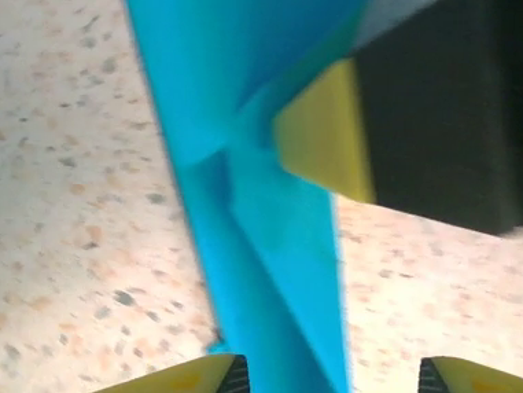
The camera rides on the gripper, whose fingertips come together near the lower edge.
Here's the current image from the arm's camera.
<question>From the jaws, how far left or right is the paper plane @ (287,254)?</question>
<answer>The side-to-side move that centers the gripper on the paper plane @ (287,254) is 1.4 cm to the left.</answer>
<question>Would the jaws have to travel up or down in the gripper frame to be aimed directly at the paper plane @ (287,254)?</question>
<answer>In the gripper's own frame, the vertical direction toward the paper plane @ (287,254) is down.</answer>
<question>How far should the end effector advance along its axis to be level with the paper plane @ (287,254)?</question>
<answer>Depth-wise, along the approach, the paper plane @ (287,254) lies in front of the fingers by 6.7 cm.</answer>
